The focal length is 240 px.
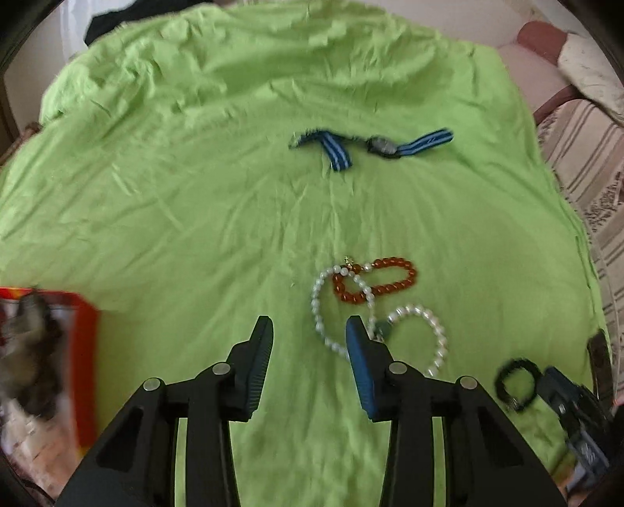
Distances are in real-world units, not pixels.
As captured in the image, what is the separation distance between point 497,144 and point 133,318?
48.3 cm

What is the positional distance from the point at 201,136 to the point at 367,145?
204 millimetres

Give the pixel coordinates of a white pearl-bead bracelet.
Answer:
(436,332)

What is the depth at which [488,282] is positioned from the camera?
190mm

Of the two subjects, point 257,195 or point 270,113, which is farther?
point 270,113

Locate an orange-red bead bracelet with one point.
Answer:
[389,288]

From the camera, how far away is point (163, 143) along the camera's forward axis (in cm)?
22.8

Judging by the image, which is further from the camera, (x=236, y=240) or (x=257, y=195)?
(x=257, y=195)

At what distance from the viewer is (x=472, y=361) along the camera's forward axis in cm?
15.2

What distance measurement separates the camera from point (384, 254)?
0.191 meters

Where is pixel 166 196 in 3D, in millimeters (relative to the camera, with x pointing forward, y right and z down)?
(188, -133, -59)

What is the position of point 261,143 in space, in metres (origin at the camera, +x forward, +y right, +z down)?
(0.237, -0.053, -0.128)

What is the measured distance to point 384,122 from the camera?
11.57 inches

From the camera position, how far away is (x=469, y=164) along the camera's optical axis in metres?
0.276

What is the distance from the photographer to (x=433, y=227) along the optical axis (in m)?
0.216

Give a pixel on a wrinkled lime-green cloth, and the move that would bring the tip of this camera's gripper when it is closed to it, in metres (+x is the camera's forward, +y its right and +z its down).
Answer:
(195,195), offset (0.061, -0.103, -0.093)

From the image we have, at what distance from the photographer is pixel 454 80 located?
270 millimetres

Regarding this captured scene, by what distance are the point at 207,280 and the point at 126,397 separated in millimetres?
108

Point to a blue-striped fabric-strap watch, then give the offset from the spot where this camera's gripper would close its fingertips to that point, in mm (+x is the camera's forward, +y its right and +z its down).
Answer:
(384, 147), offset (138, 94, -178)

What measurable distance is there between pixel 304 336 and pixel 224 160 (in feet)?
0.610

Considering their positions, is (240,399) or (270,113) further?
(270,113)
